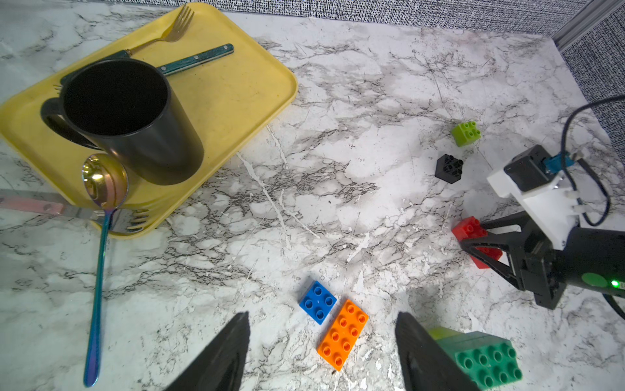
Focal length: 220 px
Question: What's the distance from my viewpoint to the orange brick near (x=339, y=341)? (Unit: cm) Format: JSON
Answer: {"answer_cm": 24.1}

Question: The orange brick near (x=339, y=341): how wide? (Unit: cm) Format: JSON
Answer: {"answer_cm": 3.2}

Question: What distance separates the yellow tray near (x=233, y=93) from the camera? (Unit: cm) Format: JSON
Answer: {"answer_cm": 30.9}

